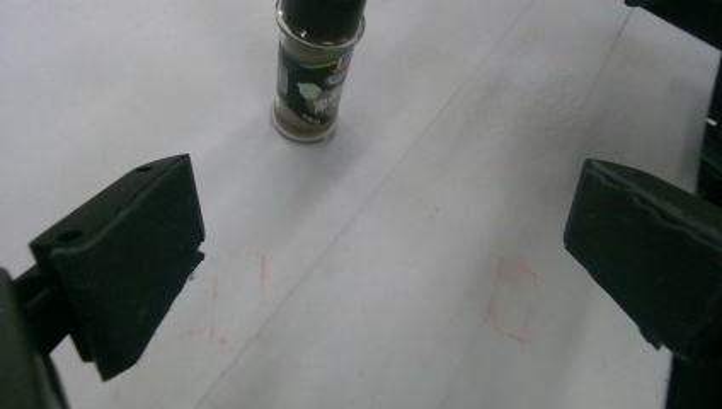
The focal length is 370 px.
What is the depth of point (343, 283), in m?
0.195
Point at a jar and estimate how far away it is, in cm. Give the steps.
Location: (310, 80)
Opposite edges: (277, 69), (347, 71)
Size in pixels = √((347 - 277)² + (71 - 69)²) = 70 px
Real size ≈ 3.6 cm
Depth = focal length × real size / size in pixels = 370 × 3.6 / 70 = 19.0 cm
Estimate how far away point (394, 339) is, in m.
0.187
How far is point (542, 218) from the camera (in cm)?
24.8
